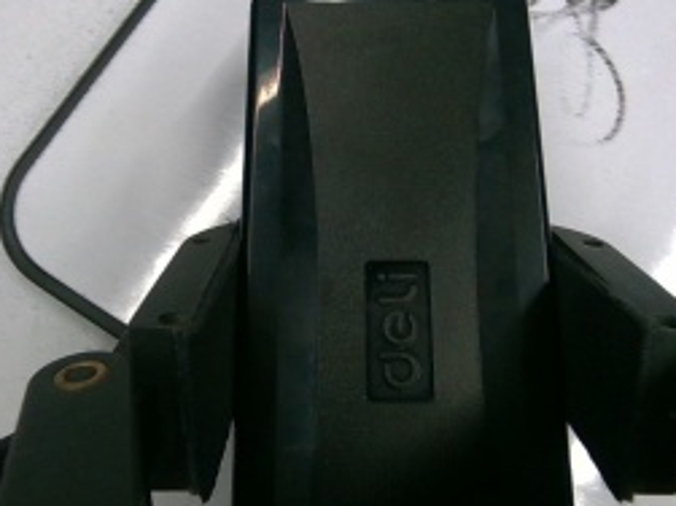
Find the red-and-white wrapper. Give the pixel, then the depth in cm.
I can't see the red-and-white wrapper here.
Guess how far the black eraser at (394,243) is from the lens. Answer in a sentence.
I'd estimate 8.3 centimeters.
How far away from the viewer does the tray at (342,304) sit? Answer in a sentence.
I can't find the tray in this picture.
